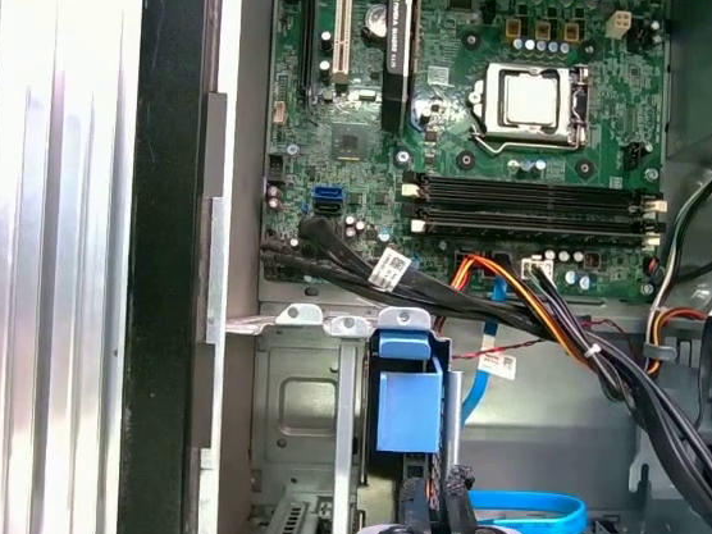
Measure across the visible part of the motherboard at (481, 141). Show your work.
Real size ≈ 24.4 cm
Edge pixels: (268, 138), (661, 145)
Size in the image = sqrt((661 - 268)^2 + (145 - 138)^2) = 393 px
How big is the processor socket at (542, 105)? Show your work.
Real size ≈ 7.3 cm
Edge pixels: (470, 102), (586, 108)
Size in the image = sqrt((586 - 470)^2 + (108 - 102)^2) = 116 px
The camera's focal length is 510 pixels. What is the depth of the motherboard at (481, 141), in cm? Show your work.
Distance from the camera = focal length * real size / size in the image = 510 * 24.4 / 393 = 31.7 cm
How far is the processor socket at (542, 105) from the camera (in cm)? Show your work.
Distance from the camera = focal length * real size / size in the image = 510 * 7.3 / 116 = 32.1 cm
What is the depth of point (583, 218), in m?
0.31
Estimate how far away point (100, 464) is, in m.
0.31
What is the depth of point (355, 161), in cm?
30.5
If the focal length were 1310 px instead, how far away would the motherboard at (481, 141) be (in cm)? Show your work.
Distance from the camera = focal length * real size / size in the image = 1310 * 24.4 / 393 = 81.3 cm
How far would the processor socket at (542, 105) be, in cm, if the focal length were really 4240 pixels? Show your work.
Distance from the camera = focal length * real size / size in the image = 4240 * 7.3 / 116 = 266.8 cm
